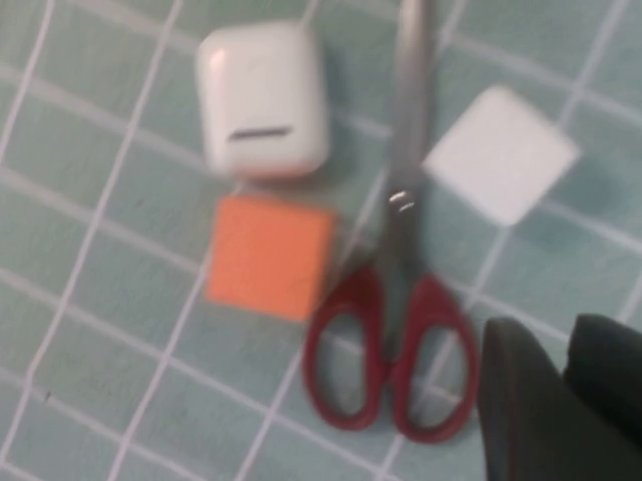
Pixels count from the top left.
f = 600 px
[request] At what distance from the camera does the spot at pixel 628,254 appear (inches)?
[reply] Maybe 8.4 in.
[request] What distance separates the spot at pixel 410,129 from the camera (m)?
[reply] Looks like 0.218 m.
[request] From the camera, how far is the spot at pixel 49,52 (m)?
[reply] Approximately 0.239 m.
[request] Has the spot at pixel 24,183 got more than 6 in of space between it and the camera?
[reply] Yes
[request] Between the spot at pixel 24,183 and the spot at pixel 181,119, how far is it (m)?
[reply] 0.071 m
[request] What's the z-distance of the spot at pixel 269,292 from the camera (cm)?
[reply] I'd say 19.7 cm.
